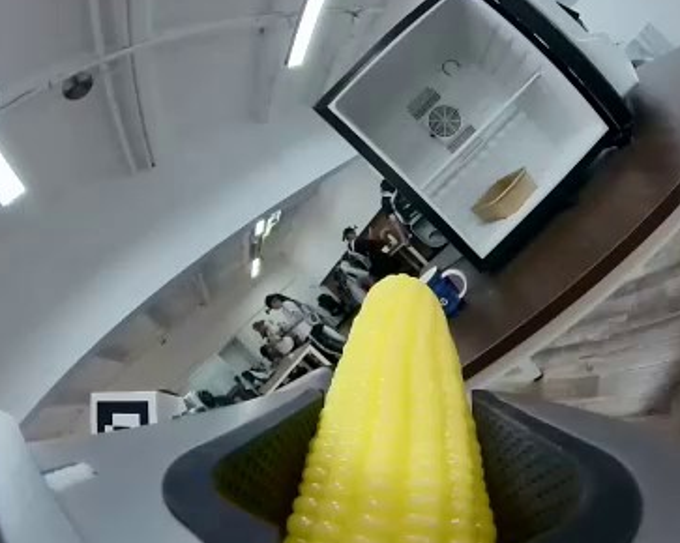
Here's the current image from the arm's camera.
Any idea how far the surface at 154,274 is from the surface at 283,190, in metres? Leave out the unit.
1.733
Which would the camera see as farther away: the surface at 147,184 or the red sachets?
Can't see any red sachets.
